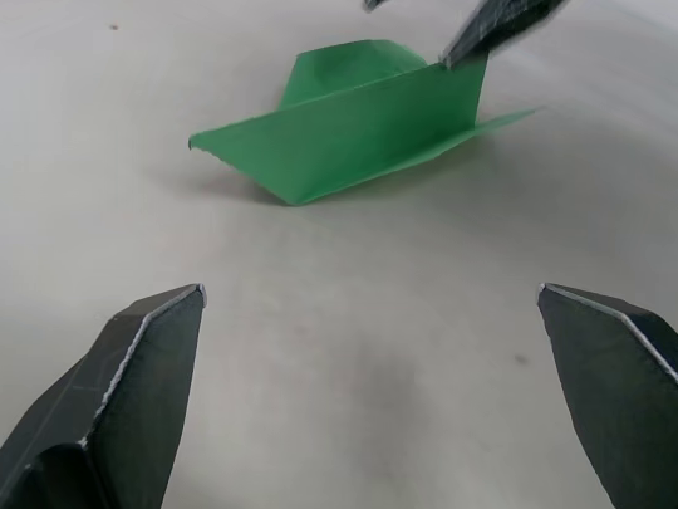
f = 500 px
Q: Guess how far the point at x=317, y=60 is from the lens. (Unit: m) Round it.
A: About 0.23 m
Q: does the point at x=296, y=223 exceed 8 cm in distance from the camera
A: Yep
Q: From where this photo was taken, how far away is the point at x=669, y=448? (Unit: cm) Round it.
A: About 6 cm
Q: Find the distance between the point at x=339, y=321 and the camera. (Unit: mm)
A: About 159 mm
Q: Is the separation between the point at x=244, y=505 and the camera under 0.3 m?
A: Yep
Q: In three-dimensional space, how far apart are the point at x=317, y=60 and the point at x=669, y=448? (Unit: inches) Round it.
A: About 8 in
